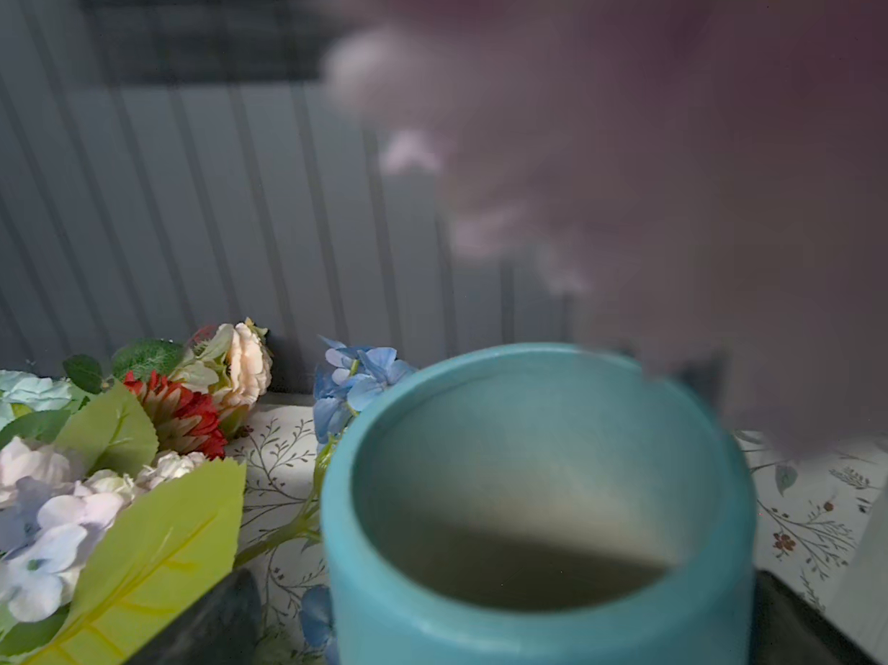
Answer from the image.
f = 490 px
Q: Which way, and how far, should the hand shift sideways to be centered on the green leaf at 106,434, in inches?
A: 10.0 left
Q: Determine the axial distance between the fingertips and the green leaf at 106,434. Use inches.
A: 7.6
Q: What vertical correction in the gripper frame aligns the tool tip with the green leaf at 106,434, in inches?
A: 4.6 down
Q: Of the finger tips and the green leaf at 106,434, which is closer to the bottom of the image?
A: the finger tips
